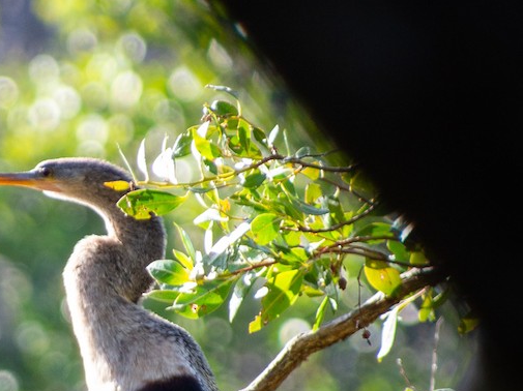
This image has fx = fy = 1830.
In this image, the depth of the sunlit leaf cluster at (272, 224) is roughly 1.33 meters.
